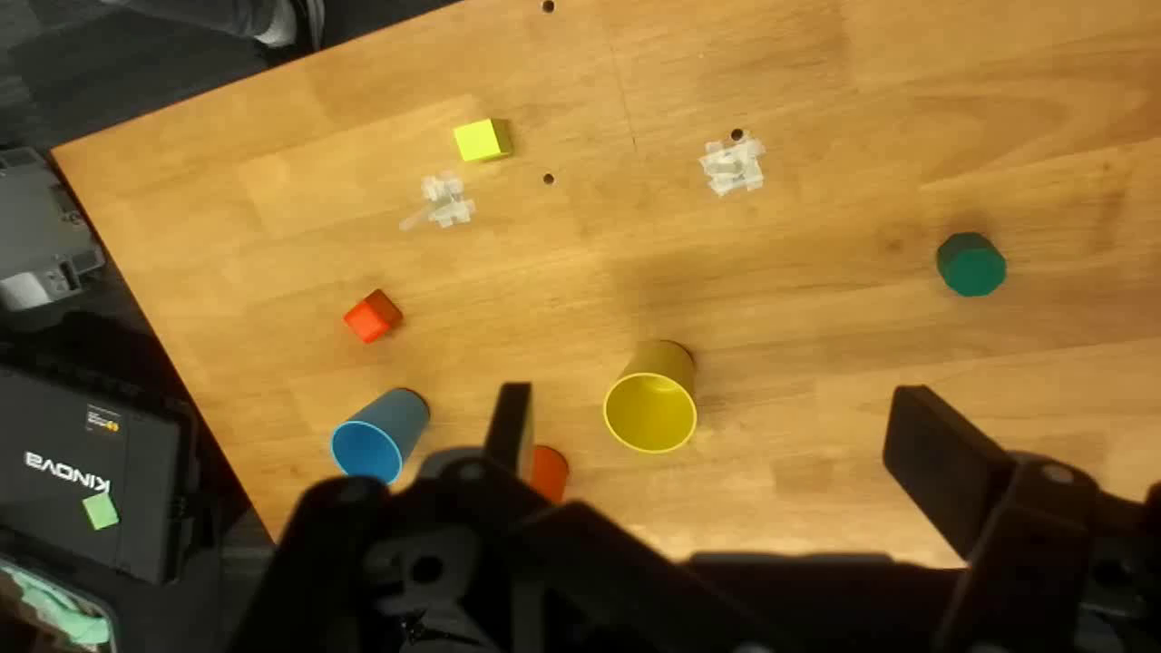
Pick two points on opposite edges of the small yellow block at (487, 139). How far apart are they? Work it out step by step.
Real size ≈ 4.2 cm
Edges: (458, 146), (508, 135)
Size in pixels = √((508 − 458)² + (146 − 135)²) = 51 px
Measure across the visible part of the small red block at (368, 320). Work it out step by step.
Real size ≈ 4.5 cm
Edges: (355, 332), (391, 302)
Size in pixels = √((391 − 355)² + (332 − 302)²) = 47 px
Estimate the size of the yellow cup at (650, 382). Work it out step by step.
Real size ≈ 9.7 cm
Edges: (650, 341), (650, 452)
Size in pixels = 452 − 341 = 111 px
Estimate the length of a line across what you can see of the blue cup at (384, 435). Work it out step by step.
Real size ≈ 6.7 cm
Edges: (351, 417), (412, 451)
Size in pixels = √((412 − 351)² + (451 − 417)²) = 70 px
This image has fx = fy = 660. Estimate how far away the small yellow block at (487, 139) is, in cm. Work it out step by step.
Distance = focal length × real size ÷ size in pixels = 660 × 4.2 ÷ 51 = 54.4 cm
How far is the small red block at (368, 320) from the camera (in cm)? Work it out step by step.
Distance = focal length × real size ÷ size in pixels = 660 × 4.5 ÷ 47 = 63.2 cm
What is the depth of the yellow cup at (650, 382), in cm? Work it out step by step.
Distance = focal length × real size ÷ size in pixels = 660 × 9.7 ÷ 111 = 57.7 cm
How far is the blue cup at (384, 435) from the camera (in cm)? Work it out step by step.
Distance = focal length × real size ÷ size in pixels = 660 × 6.7 ÷ 70 = 63.2 cm
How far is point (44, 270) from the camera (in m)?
1.564
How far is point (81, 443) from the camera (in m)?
1.527
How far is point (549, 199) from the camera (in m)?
0.577
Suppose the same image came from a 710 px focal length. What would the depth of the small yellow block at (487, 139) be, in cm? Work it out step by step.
Distance = focal length × real size ÷ size in pixels = 710 × 4.2 ÷ 51 = 58.5 cm
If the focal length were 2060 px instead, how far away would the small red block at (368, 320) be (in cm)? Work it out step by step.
Distance = focal length × real size ÷ size in pixels = 2060 × 4.5 ÷ 47 = 197.2 cm
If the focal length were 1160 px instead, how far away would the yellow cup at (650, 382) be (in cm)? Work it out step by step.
Distance = focal length × real size ÷ size in pixels = 1160 × 9.7 ÷ 111 = 101.4 cm
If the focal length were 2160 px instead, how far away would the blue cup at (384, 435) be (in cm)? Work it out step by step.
Distance = focal length × real size ÷ size in pixels = 2160 × 6.7 ÷ 70 = 206.7 cm
